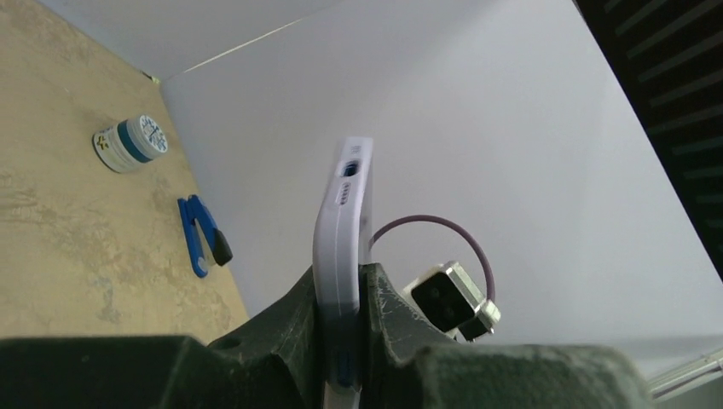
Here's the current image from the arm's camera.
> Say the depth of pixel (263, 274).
I'd estimate 782 mm.
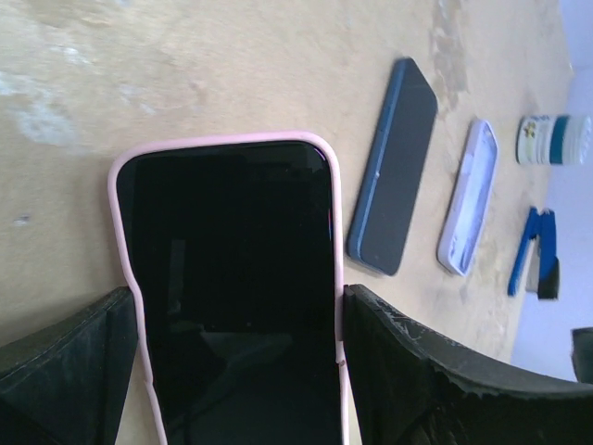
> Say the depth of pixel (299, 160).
I'd estimate 127 mm.
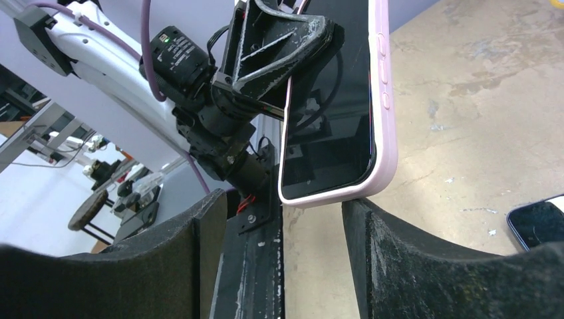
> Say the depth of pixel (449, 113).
I'd estimate 367 mm.
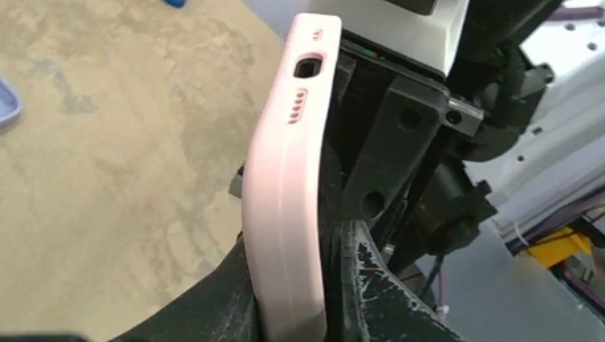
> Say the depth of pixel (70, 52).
I'd estimate 474 mm.
